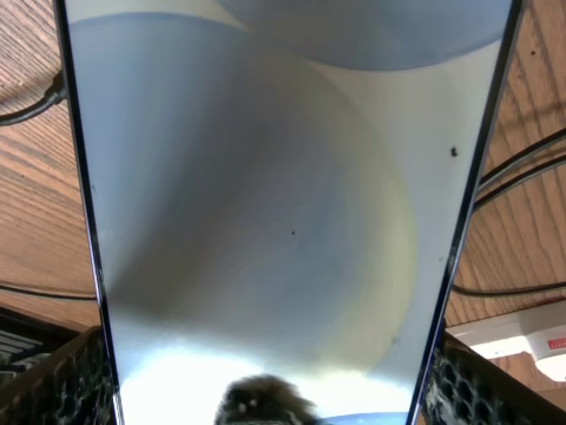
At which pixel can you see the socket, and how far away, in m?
(557, 337), 0.335 m

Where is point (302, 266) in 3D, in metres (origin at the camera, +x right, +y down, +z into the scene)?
(0.004, 0.011, 0.081)

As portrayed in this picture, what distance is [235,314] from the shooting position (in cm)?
8.5

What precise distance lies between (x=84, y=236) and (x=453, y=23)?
25.0 centimetres

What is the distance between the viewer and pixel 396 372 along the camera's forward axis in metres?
0.091

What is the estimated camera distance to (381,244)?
0.079m

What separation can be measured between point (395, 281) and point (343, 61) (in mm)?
46

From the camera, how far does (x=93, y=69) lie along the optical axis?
66 millimetres

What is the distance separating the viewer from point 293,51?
0.213 ft

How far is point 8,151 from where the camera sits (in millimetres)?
189

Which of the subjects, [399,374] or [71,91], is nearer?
[71,91]

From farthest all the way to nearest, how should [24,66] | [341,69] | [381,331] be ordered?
[24,66], [381,331], [341,69]

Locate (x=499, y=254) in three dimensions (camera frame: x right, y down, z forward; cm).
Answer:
(16.2, 3.1, 28.9)

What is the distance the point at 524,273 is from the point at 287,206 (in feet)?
1.025

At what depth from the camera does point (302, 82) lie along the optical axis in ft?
0.220

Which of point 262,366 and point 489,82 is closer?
point 489,82

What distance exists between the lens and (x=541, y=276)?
31.9 centimetres

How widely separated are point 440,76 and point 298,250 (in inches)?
1.64
